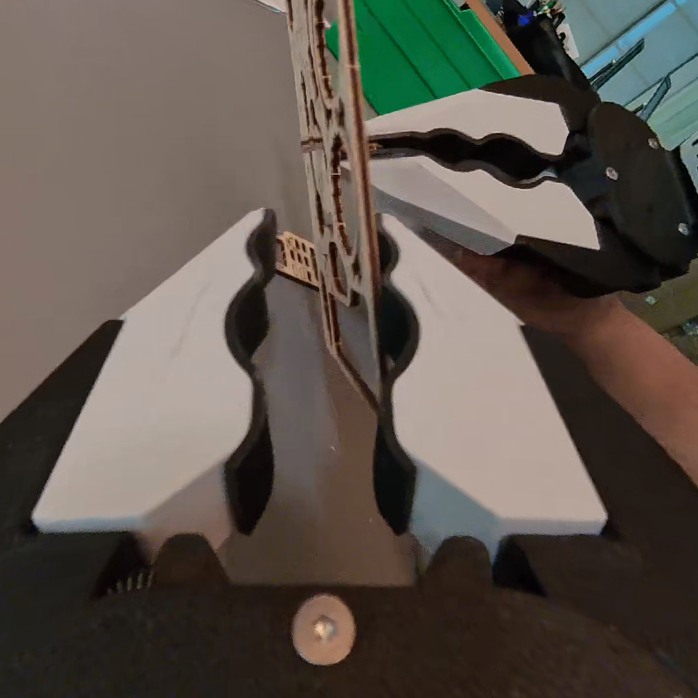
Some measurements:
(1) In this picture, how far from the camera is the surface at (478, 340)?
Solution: 9.2 centimetres
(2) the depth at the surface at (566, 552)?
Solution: 6.6 centimetres
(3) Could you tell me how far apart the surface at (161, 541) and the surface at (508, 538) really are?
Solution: 4.1 centimetres
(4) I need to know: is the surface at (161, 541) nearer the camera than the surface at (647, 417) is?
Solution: yes
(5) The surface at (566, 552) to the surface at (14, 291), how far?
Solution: 14.6 centimetres
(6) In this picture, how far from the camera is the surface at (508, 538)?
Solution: 6.8 centimetres
